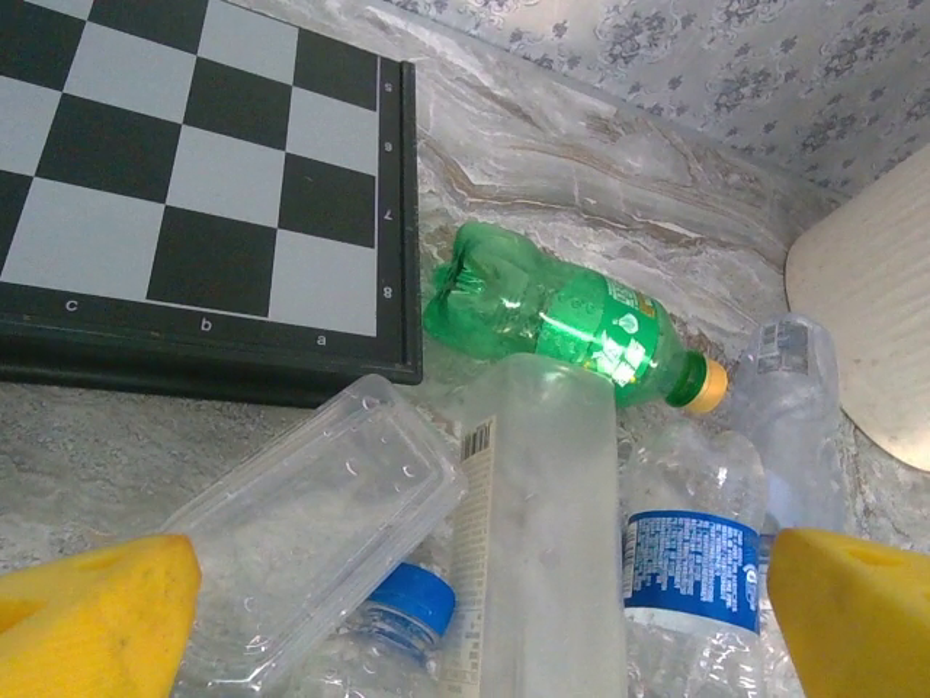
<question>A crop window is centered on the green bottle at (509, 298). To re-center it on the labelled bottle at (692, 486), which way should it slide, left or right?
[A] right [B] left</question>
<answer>A</answer>
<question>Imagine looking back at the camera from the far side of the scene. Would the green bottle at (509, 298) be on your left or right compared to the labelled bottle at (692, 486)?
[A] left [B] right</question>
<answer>B</answer>
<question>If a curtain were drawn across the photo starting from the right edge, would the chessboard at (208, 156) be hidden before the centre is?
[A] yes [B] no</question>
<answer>B</answer>
